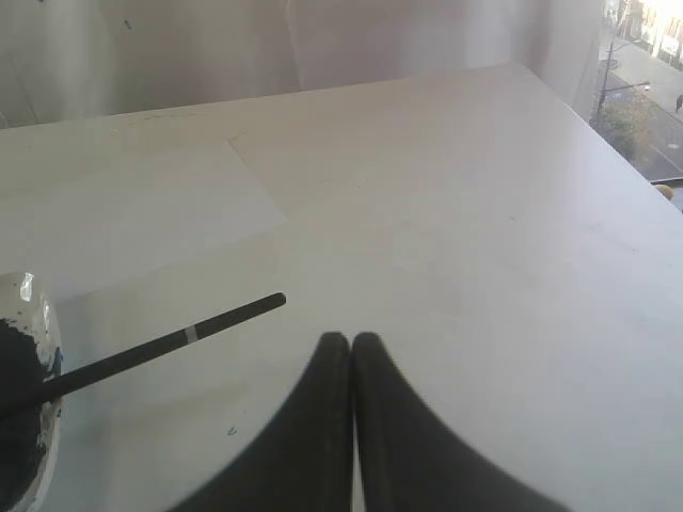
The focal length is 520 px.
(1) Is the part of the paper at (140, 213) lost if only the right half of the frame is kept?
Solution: yes
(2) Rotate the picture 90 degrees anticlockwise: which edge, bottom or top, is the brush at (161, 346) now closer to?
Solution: bottom
